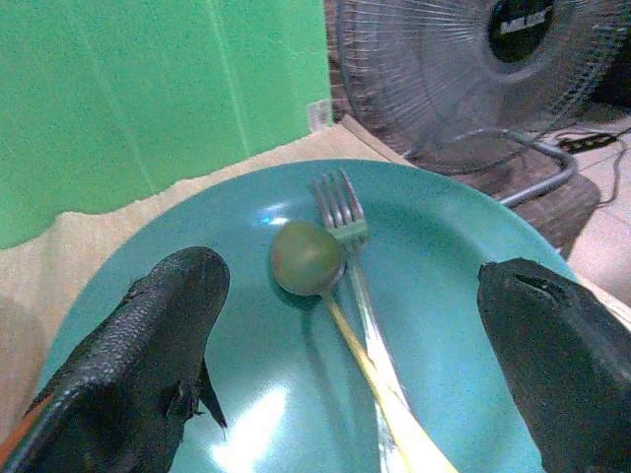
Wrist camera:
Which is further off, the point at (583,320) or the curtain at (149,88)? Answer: The curtain at (149,88)
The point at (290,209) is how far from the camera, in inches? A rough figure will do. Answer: 10 inches
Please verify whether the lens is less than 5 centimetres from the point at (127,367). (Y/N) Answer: N
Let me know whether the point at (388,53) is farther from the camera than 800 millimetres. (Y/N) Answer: N
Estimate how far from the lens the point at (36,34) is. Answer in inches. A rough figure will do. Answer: 9 inches
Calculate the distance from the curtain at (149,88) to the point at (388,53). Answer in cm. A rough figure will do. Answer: 31 centimetres
